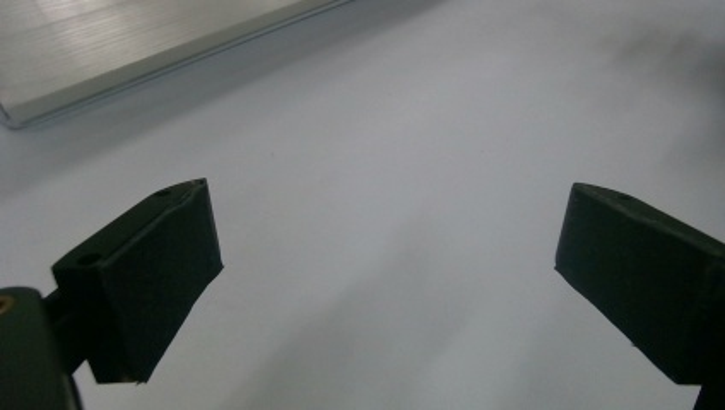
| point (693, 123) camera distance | 0.247 metres |
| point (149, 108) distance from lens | 0.212 metres |
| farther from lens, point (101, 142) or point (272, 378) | point (101, 142) |
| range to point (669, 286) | 0.068 metres |
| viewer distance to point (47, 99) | 0.195 metres |
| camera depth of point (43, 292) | 0.140 metres |
